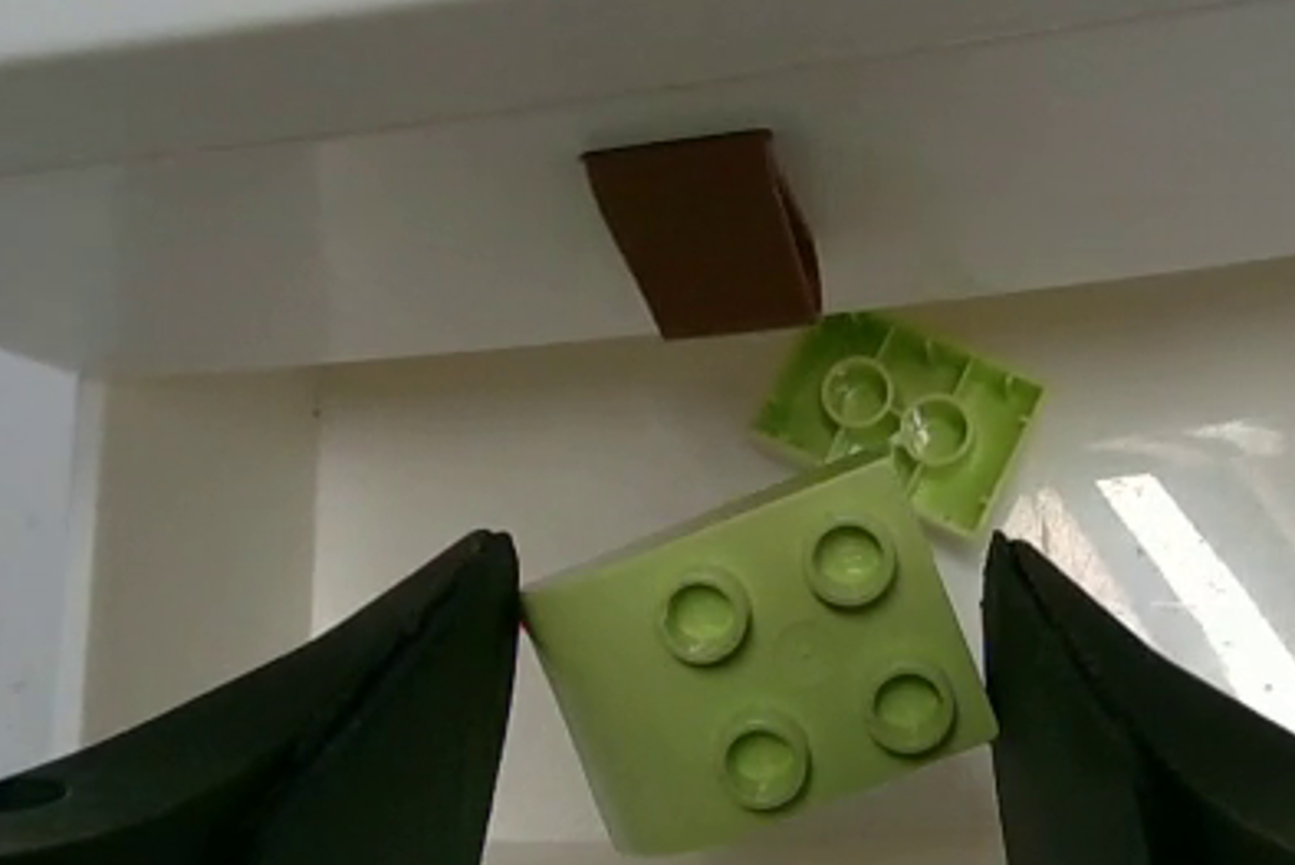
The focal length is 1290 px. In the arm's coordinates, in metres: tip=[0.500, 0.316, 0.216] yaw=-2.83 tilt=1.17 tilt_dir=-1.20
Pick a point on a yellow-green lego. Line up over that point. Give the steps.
Yellow-green lego: at (754, 666)
Spot straight below the gripper: (755, 567)
Offset right in the image ~ 0.002 m
Offset up in the image ~ -0.012 m
Image right, in the arm's axes = (cos(yaw), sin(yaw)) = (cos(-2.83), sin(-2.83)) = (-0.952, -0.307)
Image up, in the arm's axes = (-sin(yaw), cos(yaw)) = (0.307, -0.952)
Move = offset right * image right + offset up * image up = 0.002 * (-0.952, -0.307) + (-0.012) * (0.307, -0.952) = (-0.006, 0.011) m
Target = tip + move = (0.500, 0.316) + (-0.006, 0.011) = (0.494, 0.327) m
Distance to move = sqrt((-0.006)**2 + 0.011**2) = 0.013 m
Lined up already (within 0.02 m)? 0.013 < 0.02, so yes
